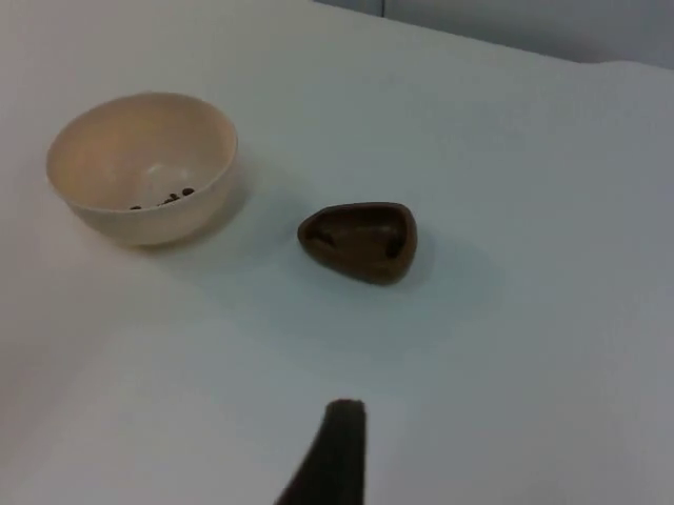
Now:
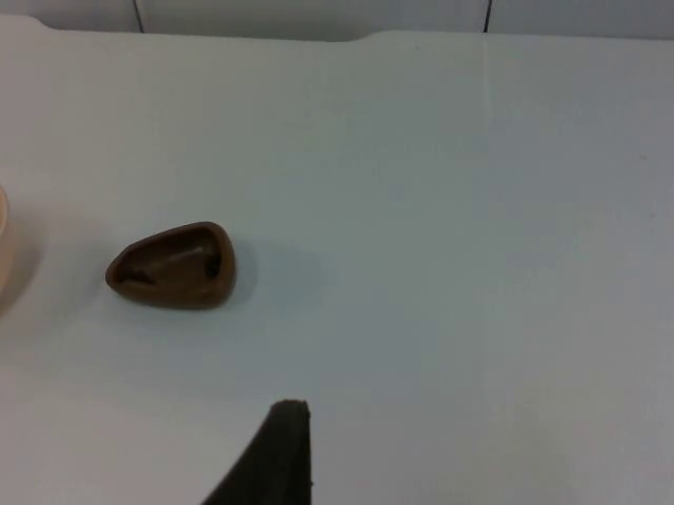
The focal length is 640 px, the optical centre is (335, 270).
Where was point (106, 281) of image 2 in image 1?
[298, 235]
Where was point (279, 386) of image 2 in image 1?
[429, 375]
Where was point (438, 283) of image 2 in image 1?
[617, 324]
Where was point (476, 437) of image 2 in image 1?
[618, 487]
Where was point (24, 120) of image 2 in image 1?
[261, 77]
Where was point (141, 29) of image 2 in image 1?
[382, 14]
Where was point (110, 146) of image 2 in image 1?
[328, 116]
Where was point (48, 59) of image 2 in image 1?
[293, 26]
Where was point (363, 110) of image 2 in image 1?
[580, 134]
